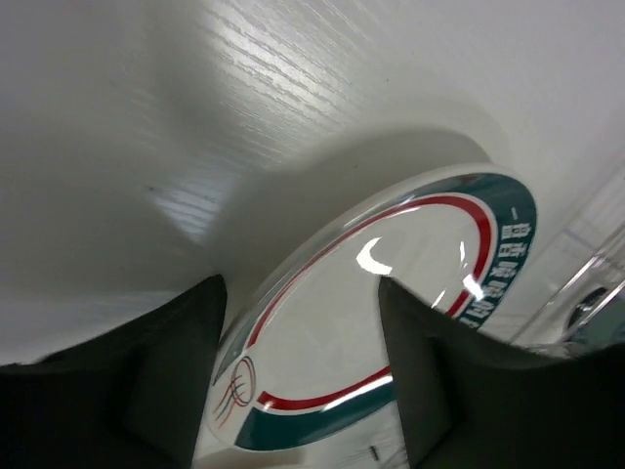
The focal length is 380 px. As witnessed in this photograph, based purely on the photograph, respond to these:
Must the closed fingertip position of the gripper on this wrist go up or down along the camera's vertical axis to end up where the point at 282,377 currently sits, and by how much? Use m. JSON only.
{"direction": "down", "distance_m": 0.053}

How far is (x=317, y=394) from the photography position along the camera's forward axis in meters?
0.22

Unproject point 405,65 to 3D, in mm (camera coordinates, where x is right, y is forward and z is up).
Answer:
(30, 126, 56)

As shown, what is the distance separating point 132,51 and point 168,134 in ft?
0.07

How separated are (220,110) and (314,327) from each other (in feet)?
0.37

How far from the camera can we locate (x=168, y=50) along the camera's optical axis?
3.54 inches

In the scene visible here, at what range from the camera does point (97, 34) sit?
3.21 inches

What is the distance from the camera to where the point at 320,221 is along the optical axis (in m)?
0.15

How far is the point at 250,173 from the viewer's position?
12.2cm

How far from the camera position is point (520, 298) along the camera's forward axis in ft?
1.12

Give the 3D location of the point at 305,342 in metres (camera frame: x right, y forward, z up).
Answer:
(-0.005, 0.184, -0.052)

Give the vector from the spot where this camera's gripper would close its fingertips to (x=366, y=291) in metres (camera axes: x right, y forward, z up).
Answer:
(0.031, 0.034, -0.009)

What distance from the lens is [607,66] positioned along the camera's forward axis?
185mm

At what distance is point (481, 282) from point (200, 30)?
200mm

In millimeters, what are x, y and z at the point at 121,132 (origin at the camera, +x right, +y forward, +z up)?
(-49, 96, 26)

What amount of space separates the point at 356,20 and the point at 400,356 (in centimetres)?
9.7

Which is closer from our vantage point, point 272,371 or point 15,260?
point 15,260

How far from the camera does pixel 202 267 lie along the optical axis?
136 mm

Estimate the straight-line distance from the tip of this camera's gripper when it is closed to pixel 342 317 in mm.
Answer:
47

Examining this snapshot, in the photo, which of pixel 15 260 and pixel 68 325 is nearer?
pixel 15 260

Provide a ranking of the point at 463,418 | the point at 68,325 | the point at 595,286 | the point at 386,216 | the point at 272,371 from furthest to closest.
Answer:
the point at 595,286 → the point at 272,371 → the point at 386,216 → the point at 68,325 → the point at 463,418

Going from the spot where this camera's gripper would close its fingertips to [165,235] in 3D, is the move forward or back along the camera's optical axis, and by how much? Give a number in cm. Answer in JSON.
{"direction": "back", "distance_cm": 2.9}

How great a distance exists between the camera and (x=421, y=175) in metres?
0.15

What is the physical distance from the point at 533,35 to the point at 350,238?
105 mm

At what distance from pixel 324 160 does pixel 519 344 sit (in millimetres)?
418

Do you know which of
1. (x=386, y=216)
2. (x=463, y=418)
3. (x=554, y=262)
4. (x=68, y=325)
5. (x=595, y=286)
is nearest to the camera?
(x=463, y=418)

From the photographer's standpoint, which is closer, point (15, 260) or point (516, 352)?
point (516, 352)
